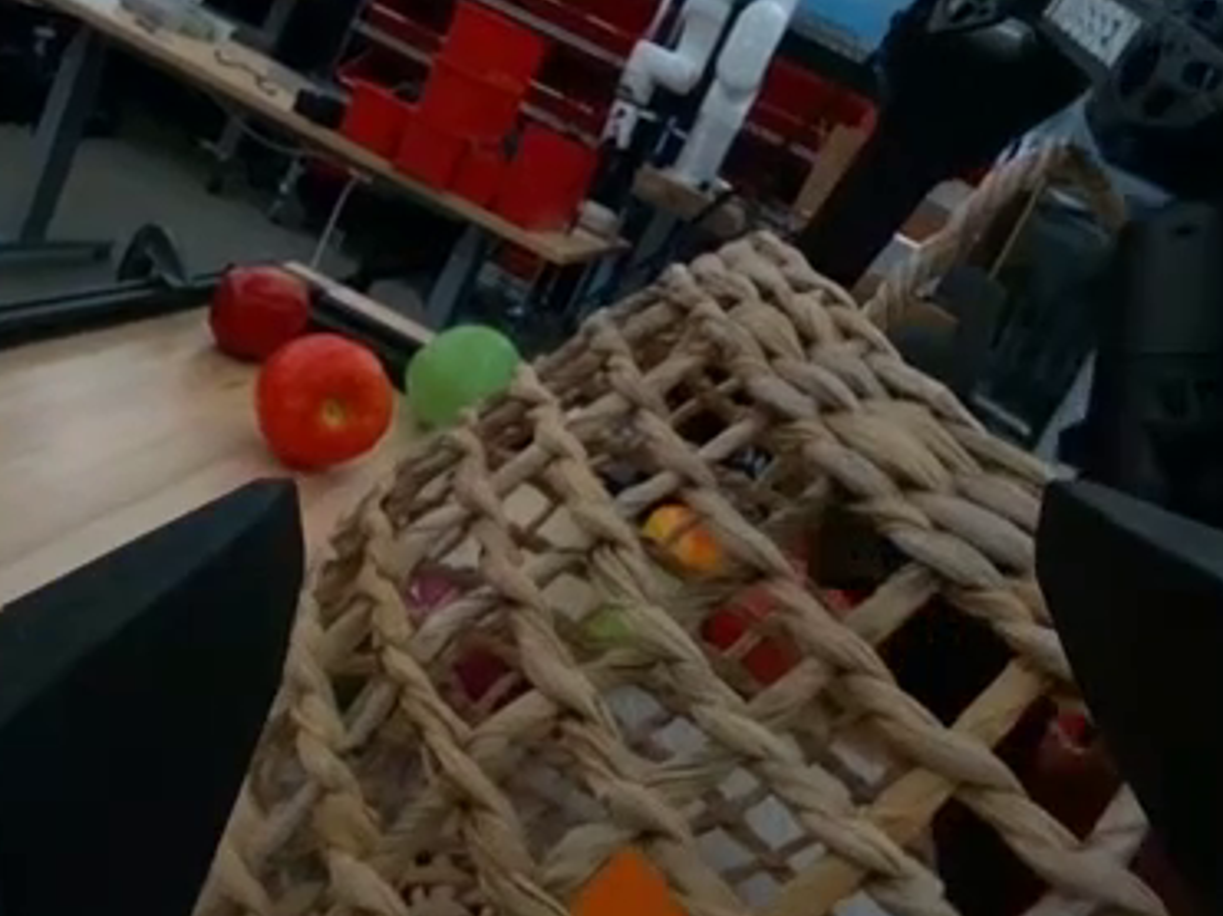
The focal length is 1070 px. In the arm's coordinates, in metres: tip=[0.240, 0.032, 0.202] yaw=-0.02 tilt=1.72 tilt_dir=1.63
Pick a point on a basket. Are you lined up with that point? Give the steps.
Basket: pixel (601, 614)
Where the gripper would land, going straight down: below the picture
Offset right in the picture ≈ 0.011 m
Offset up in the picture ≈ 0.073 m
Picture right, in the arm's axes = (cos(yaw), sin(yaw)) = (cos(-0.02), sin(-0.02)) = (1.000, -0.020)
Picture up, in the arm's axes = (-sin(yaw), cos(yaw)) = (0.020, 1.000)
Move = offset right * picture right + offset up * picture up = 0.011 * (1.000, -0.020) + 0.073 * (0.020, 1.000) = (0.012, 0.073) m
Target = tip + move = (0.240, 0.032) + (0.012, 0.073) = (0.252, 0.105) m
Distance to move = sqrt(0.012^2 + 0.073^2) = 0.074 m
Lined up (within 0.02 m)? 0.074 >= 0.02, so no
